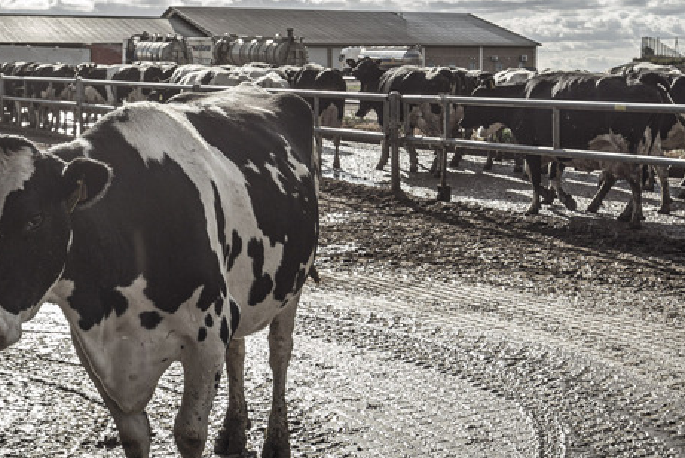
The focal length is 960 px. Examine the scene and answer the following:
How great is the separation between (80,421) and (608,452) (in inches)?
100

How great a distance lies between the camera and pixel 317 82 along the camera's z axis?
1992 centimetres

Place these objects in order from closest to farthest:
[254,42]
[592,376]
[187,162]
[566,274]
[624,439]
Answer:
1. [187,162]
2. [624,439]
3. [592,376]
4. [566,274]
5. [254,42]

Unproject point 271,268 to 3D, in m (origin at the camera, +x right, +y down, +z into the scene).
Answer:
(-0.31, 0.17, 4.14)

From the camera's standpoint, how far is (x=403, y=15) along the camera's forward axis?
72088mm

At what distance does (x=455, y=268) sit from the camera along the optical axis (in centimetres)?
860

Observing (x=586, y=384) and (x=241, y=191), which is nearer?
(x=241, y=191)

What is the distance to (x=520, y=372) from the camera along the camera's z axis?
5.56 metres

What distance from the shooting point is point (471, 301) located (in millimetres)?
7360

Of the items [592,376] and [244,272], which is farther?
[592,376]

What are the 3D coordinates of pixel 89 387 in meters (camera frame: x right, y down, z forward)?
(-1.39, 0.87, 5.31)

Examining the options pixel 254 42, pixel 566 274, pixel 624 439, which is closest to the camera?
pixel 624 439

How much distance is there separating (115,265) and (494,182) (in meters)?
12.3

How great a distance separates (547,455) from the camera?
4.34 meters

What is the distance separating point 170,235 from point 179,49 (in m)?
41.3

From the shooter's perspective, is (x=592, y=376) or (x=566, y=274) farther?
(x=566, y=274)

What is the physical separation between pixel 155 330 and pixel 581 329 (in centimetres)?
378

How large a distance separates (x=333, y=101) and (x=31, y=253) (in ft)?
50.6

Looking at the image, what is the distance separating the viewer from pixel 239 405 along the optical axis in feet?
15.0

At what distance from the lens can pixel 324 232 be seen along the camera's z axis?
10.5 metres

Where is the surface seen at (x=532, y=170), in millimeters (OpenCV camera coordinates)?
(2329, -719, 11755)

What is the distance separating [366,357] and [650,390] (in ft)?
5.53

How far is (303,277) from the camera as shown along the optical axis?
4518 mm
